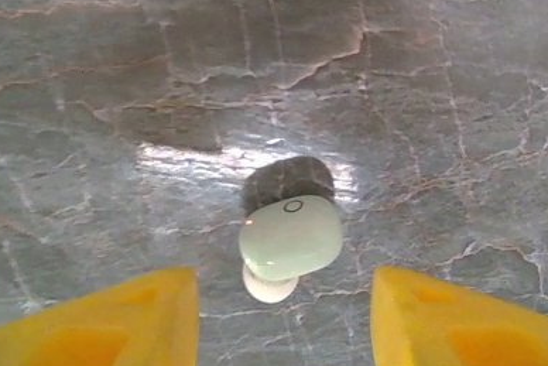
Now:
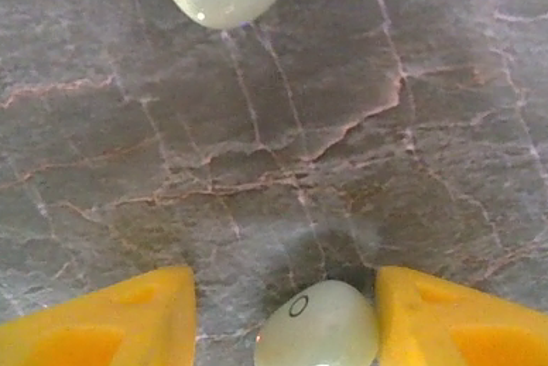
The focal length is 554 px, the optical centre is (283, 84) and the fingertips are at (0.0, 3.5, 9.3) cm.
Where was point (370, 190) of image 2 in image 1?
[328, 118]
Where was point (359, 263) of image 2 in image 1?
[310, 178]
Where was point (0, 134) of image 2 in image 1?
[37, 37]
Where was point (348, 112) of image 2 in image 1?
[320, 53]
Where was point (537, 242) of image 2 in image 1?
[446, 175]
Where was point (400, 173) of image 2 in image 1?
[352, 107]
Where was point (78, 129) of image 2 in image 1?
[104, 40]
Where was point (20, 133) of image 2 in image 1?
[54, 38]
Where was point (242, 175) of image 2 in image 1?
[230, 95]
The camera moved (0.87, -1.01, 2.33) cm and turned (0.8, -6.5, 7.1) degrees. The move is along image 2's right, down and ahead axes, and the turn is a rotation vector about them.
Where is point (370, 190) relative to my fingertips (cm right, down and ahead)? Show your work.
In image 1: (328, 118)
Lens distortion: small
Without the rotation = (328, 118) rotated by (-0.8, 6.5, -7.1) degrees = (396, 117)
Parallax in y = 117 - 190 = -73 px
Pixels from centre = 117 - 84 = 33 px
Depth = (focal length * move down - pixels from centre * move ahead) / parallax = (554 * (-1.01) - 33 * 2.33) / (-73) = (-559.54 - 76.89) / (-73) = -636.43 / (-73) = 8.7 cm
Right of the camera = (x - centre x) * depth / focal length = (370 - 283) * 8.7 / 554 = 1.4 cm
Down from the camera = (y - centre y) * depth / focal length = (190 - 84) * 8.7 / 554 = 1.7 cm
Offset = (right, down, depth) - fingertips = (1.4, 1.7, 8.7) - (0.0, 3.5, 9.3) = (1.4, -1.8, -0.6) cm
Between the fingers? no
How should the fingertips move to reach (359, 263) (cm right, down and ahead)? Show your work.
In image 1: (310, 178)
Lens distortion: small
Without the rotation = (310, 178) rotated by (-0.8, 6.5, -7.1) degrees = (386, 179)
Parallax in y = 179 - 263 = -84 px
Pixels from centre = 179 - 84 = 95 px
Depth = (focal length * move down - pixels from centre * move ahead) / parallax = (554 * (-1.01) - 95 * 2.33) / (-84) = (-559.54 - 221.35) / (-84) = -780.89 / (-84) = 9.3 cm
Right of the camera = (x - centre x) * depth / focal length = (359 - 283) * 9.3 / 554 = 1.3 cm
Down from the camera = (y - centre y) * depth / focal length = (263 - 84) * 9.3 / 554 = 3.0 cm
Offset = (right, down, depth) - fingertips = (1.3, 3.0, 9.3) - (0.0, 3.5, 9.3) = (1.3, -0.5, 0.0) cm
Between the fingers? yes
